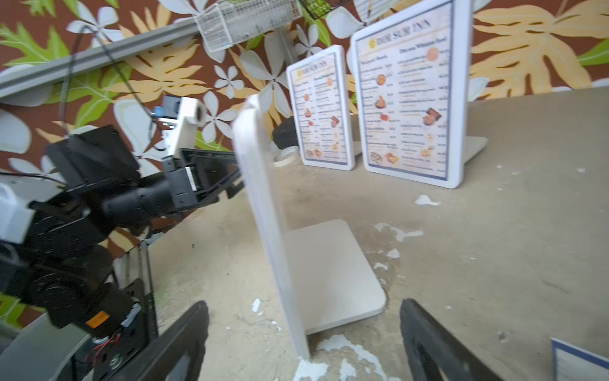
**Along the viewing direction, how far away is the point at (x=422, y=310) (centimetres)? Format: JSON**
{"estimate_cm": 8.5}

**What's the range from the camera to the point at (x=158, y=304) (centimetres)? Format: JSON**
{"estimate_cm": 37.7}

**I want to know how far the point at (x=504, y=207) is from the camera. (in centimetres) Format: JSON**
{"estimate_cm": 25.3}

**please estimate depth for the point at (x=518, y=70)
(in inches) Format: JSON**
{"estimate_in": 16.9}

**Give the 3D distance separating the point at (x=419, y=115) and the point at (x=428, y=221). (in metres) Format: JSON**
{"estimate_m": 0.139}

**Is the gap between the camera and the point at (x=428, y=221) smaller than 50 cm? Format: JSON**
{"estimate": true}

